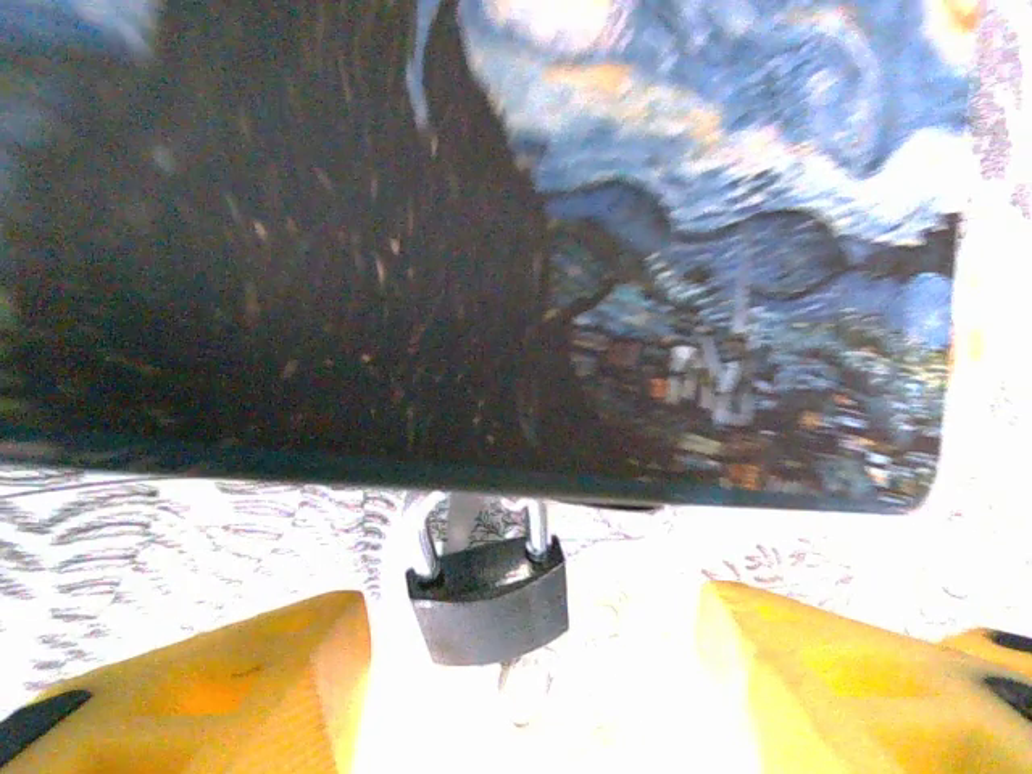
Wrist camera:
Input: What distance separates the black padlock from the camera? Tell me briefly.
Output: 12.7 cm.
